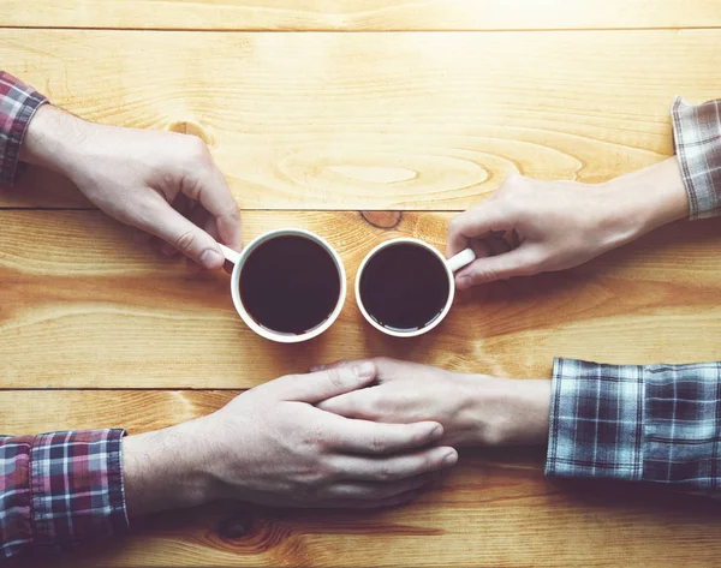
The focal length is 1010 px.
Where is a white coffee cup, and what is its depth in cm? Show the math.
Position in the image: (237, 285)
Opposite edges: (220, 246), (337, 318)
Apparent size = √((337 − 220)² + (318 − 246)²) = 137 px
True size ≈ 9.6 cm
Distance from the camera = focal length × true size / apparent size = 1010 × 9.6 / 137 = 70.8 cm
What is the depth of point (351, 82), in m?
0.760
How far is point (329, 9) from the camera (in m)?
0.762
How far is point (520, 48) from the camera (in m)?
0.762
